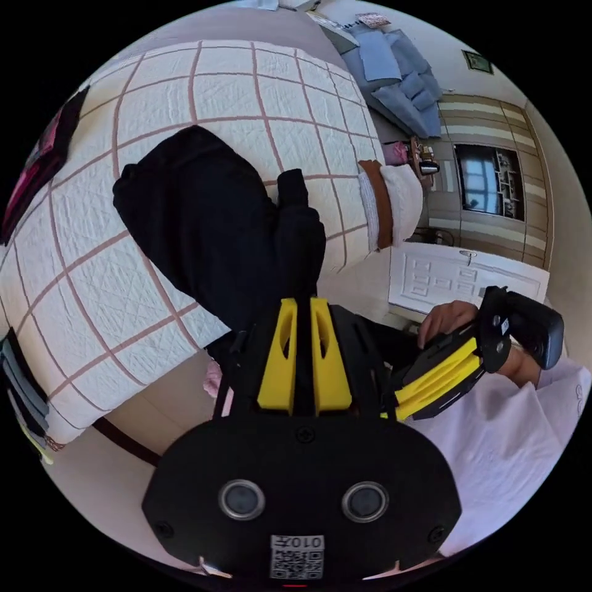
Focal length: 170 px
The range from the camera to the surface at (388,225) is 21.0 inches.
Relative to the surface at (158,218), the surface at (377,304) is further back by 72.6 inches.
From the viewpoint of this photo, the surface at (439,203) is 90.1 inches away.
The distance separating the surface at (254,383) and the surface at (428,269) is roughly 88.9 inches.
